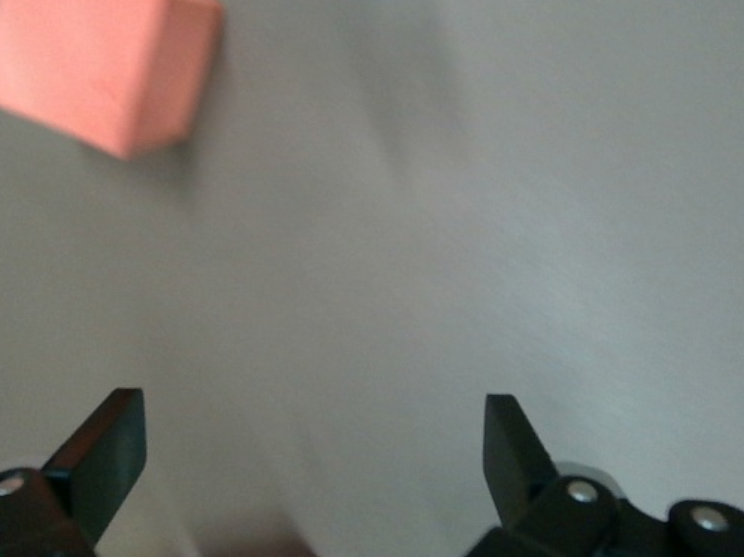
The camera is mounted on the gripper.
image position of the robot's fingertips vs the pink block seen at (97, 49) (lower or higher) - Lower.
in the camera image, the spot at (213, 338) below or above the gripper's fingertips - Above.
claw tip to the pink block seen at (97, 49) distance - 14.9 cm.
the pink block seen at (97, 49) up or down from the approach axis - Up.
